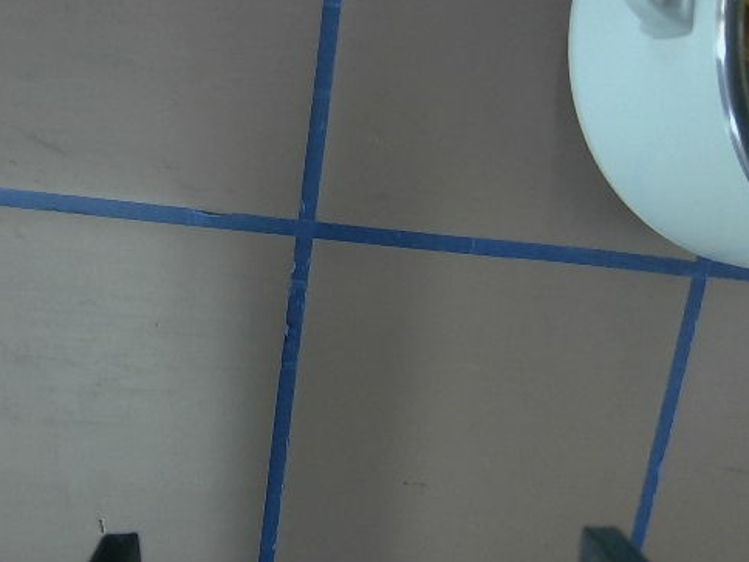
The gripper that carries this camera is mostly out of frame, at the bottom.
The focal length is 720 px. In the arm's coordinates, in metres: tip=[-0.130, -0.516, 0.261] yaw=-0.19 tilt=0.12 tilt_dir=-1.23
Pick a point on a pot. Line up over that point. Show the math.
Pot: pixel (677, 39)
Where the gripper would land: (292, 296)
Error right in the image ≈ 0.142 m
Error up in the image ≈ 0.125 m
Image right, in the arm's axes = (cos(yaw), sin(yaw)) = (cos(-0.19), sin(-0.19)) = (0.982, -0.189)
Image up, in the arm's axes = (-sin(yaw), cos(yaw)) = (0.189, 0.982)
Move = error right * image right + error up * image up = 0.142 * (0.982, -0.189) + 0.125 * (0.189, 0.982) = (0.163, 0.096) m
Target = tip + move = (-0.130, -0.516) + (0.163, 0.096) = (0.033, -0.420) m
Length of the move = sqrt(0.163^2 + 0.096^2) = 0.189 m
Already lined up (within 0.02 m)? 0.189 >= 0.02, so no
